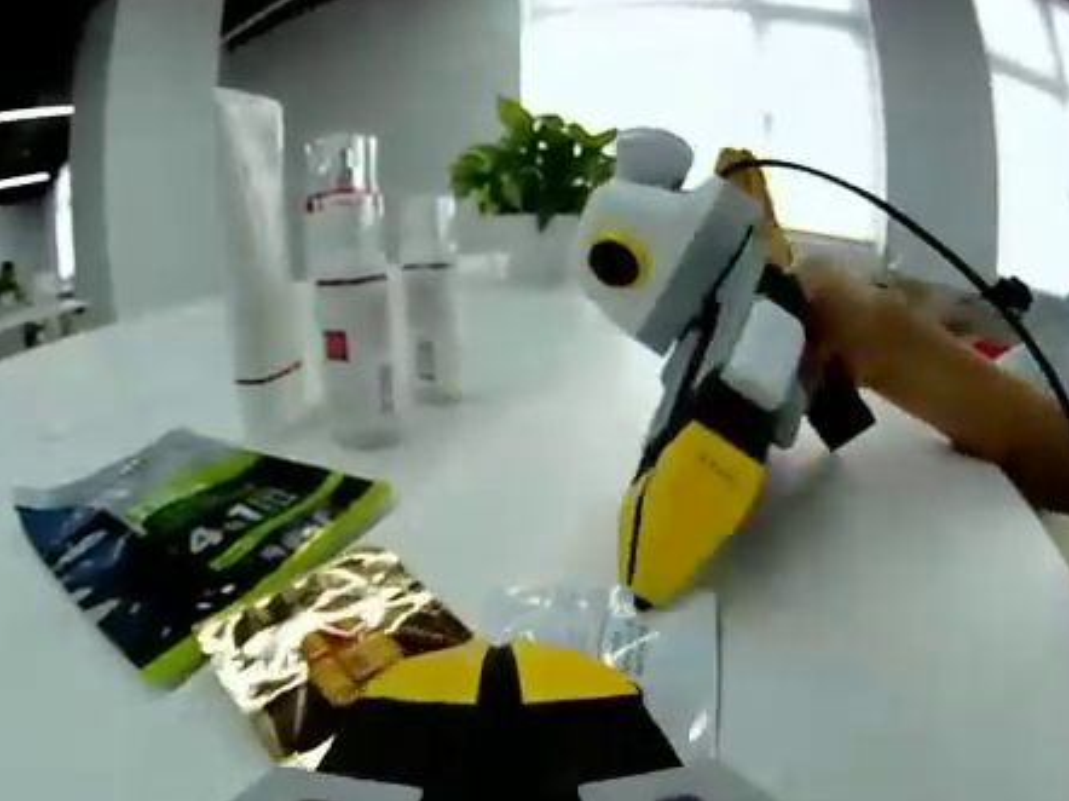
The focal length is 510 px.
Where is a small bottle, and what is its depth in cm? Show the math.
Pixel: (351, 294)
Opposite edges: (314, 295), (389, 287)
Span in pixels = sqrt((389 - 314)^2 + (295 - 287)^2) = 75 px
True span ≈ 3.5 cm
Distance from the camera = focal length * true span / span in pixels = 510 * 3.5 / 75 = 23.8 cm
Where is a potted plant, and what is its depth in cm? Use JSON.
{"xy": [535, 175], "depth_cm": 87.4}
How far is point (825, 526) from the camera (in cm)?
16.9
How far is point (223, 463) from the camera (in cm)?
22.2
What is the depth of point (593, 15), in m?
1.90
